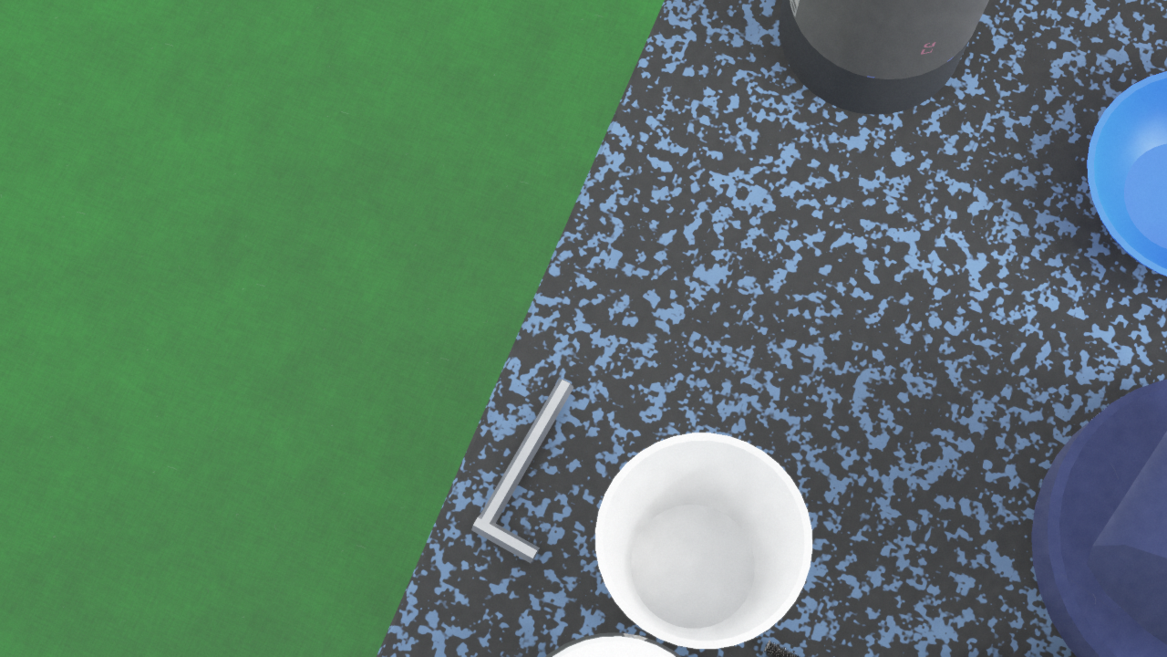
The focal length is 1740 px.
Q1. Give me the depth of the point at (859, 46).
A1. Around 75.2cm.

Q2. For this image, determine the depth of the point at (194, 550).
A2. Around 139.9cm.

Q3. As seen in the photo, which lies farther from the camera: the point at (1158, 600) or the hex key at (515, 475)?
A3. The hex key at (515, 475).

Q4. Estimate the distance between the camera and the cup at (704, 540).
A4. Around 75.5cm.

Q5. How far is the point at (194, 550) to the hex key at (515, 475)?
A5. Around 70.8cm.

Q6. At what distance from the camera does the point at (715, 63) appear?
A6. Around 82.2cm.

Q7. Estimate the camera's range to the point at (584, 535).
A7. Around 76.0cm.

Q8. What distance is the point at (797, 57) from the camera at?
A8. Around 80.5cm.

